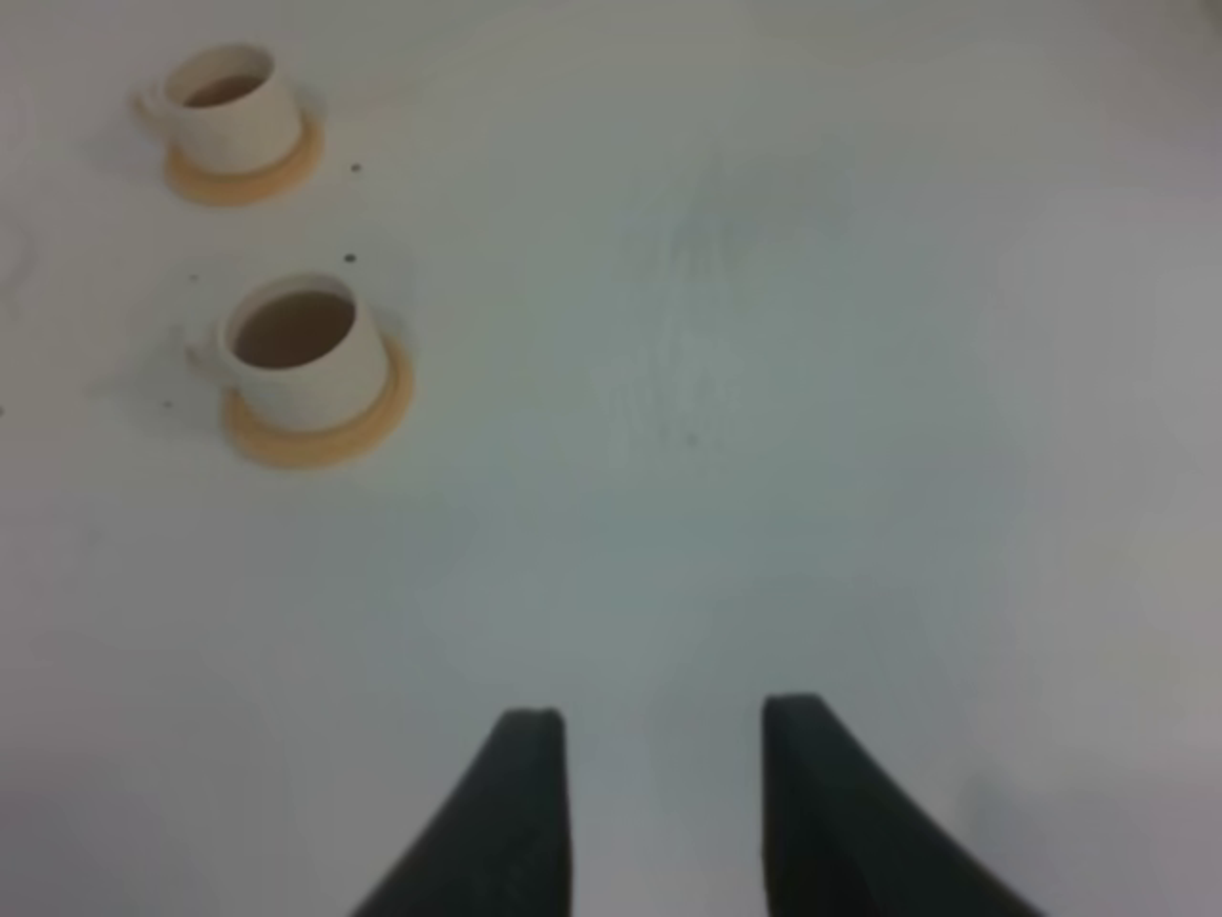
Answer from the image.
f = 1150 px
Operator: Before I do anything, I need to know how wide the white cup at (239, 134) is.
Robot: roughly 2.4 inches
